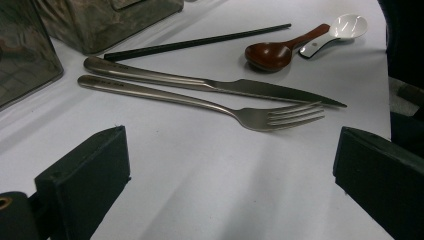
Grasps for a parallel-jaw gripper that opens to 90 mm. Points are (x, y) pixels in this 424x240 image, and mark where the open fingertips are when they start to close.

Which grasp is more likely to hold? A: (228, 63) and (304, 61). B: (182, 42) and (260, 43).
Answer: A

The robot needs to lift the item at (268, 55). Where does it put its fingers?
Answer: [[241, 41], [298, 86]]

